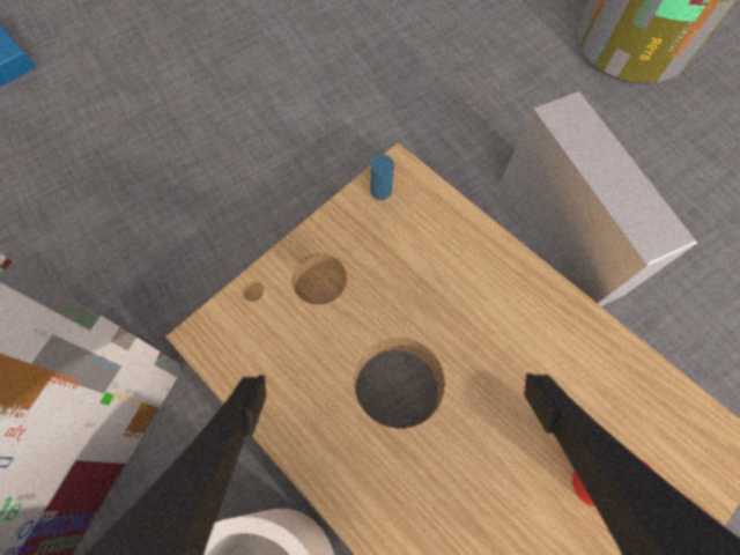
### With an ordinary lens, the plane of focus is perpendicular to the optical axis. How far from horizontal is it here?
Approximately 22°.

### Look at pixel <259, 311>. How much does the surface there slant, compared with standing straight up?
Approximately 90°.

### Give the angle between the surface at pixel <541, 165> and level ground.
Approximately 90°.

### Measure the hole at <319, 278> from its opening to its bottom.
Approximately 2 cm.

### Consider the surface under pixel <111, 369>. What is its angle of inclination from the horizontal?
Approximately 90°.

